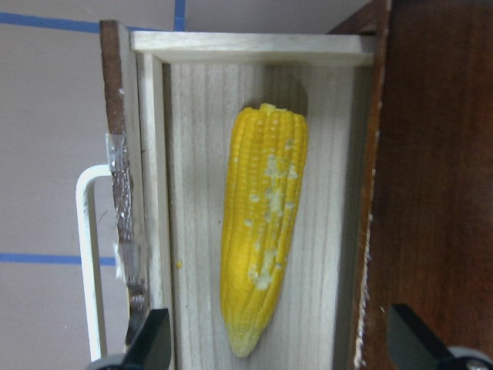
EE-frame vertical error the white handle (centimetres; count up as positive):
4.6
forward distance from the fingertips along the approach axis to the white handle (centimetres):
7.5
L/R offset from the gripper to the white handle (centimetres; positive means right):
-11.8
